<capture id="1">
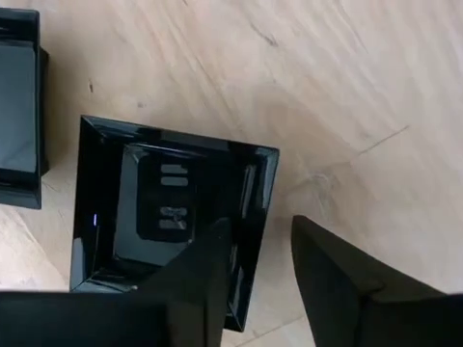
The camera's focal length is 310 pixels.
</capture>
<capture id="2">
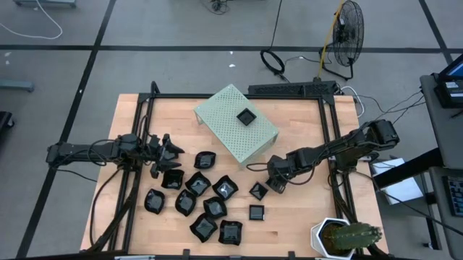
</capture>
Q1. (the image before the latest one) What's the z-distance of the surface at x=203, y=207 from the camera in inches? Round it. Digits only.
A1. 4

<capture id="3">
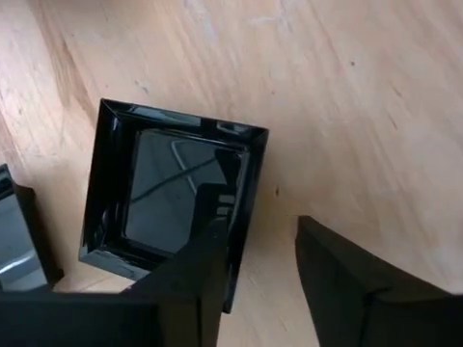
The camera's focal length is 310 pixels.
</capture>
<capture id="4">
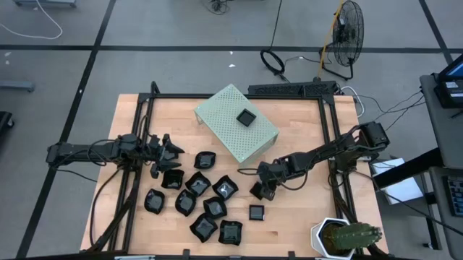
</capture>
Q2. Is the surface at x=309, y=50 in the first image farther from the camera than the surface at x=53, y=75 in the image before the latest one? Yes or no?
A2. No.

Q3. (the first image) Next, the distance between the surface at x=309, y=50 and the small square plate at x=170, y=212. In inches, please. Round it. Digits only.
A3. 3

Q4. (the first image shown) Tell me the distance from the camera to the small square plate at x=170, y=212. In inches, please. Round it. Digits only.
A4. 4

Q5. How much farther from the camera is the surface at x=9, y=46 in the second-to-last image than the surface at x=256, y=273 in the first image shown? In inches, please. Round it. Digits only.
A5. 1

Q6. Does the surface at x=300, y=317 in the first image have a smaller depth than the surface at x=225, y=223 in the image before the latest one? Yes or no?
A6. No.

